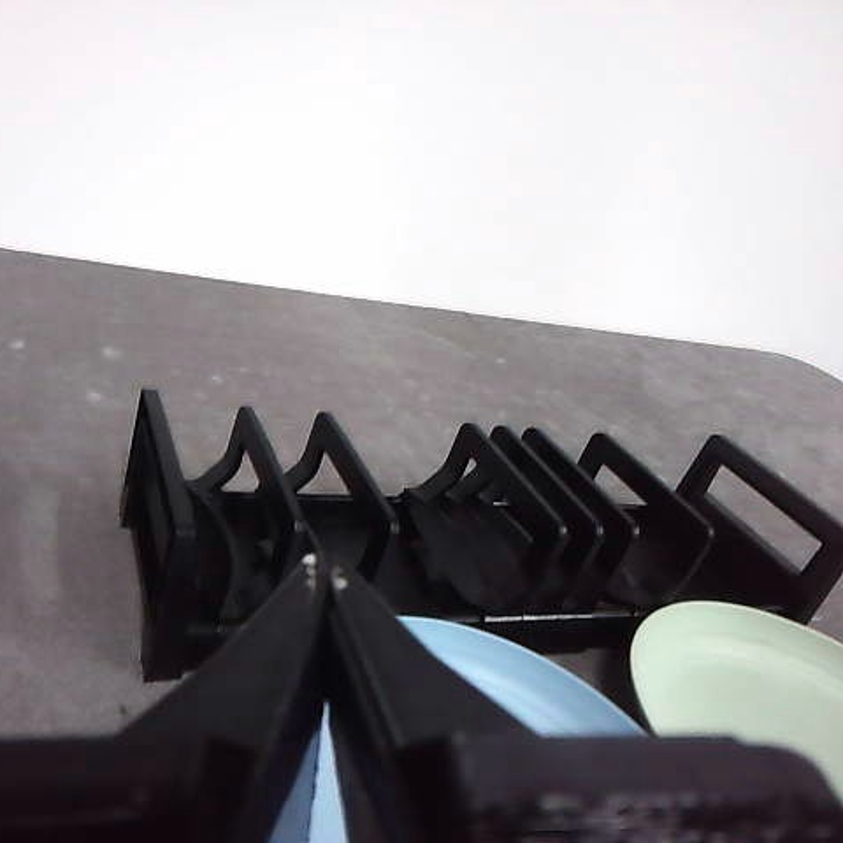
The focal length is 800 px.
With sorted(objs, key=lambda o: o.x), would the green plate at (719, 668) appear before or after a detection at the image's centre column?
after

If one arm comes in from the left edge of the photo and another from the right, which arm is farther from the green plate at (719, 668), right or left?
left

